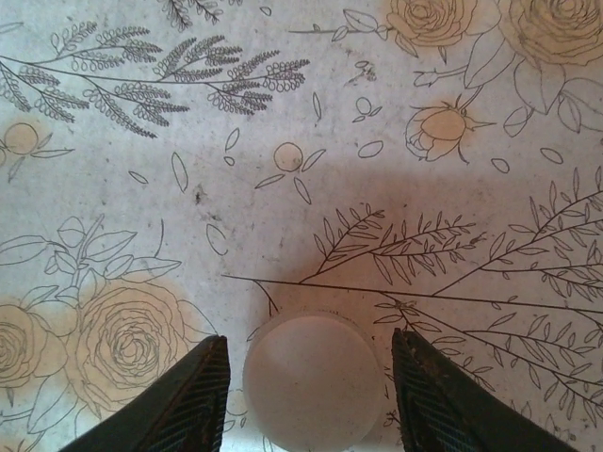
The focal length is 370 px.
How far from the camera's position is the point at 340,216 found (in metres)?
0.11

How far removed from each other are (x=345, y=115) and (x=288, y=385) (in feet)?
0.26

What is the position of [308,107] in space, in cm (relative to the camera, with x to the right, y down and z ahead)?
(0.2, -3.8, 11.5)

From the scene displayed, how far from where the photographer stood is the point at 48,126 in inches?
4.70

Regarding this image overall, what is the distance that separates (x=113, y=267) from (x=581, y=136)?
0.15m

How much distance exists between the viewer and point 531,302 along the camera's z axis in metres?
0.11

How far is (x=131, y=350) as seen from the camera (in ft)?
0.37

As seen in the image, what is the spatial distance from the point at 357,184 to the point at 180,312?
0.221 feet

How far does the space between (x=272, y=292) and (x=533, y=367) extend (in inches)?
3.15

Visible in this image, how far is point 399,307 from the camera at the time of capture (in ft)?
0.36

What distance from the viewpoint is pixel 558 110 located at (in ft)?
0.36

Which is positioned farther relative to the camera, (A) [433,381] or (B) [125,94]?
(B) [125,94]

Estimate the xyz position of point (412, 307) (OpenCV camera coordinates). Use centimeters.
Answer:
(3.3, 2.3, 10.9)

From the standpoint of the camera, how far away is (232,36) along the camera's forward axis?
0.12 metres

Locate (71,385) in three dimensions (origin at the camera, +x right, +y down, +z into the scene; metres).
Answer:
(-0.072, 0.049, 0.113)

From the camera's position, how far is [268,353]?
0.284ft

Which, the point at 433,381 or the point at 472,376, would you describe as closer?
the point at 433,381

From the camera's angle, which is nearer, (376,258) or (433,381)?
(433,381)

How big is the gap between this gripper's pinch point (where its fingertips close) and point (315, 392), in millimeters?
12

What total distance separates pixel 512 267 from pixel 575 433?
5.0 centimetres

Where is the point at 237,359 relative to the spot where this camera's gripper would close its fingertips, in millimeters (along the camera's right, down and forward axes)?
(-22, 7, 15)

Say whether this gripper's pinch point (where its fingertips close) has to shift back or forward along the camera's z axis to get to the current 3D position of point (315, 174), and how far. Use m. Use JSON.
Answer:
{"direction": "forward", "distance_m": 0.018}

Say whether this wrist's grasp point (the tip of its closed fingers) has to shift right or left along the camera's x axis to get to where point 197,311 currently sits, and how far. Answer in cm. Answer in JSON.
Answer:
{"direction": "left", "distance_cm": 3.4}

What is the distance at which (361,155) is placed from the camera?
0.11m

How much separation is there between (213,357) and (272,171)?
0.06 meters
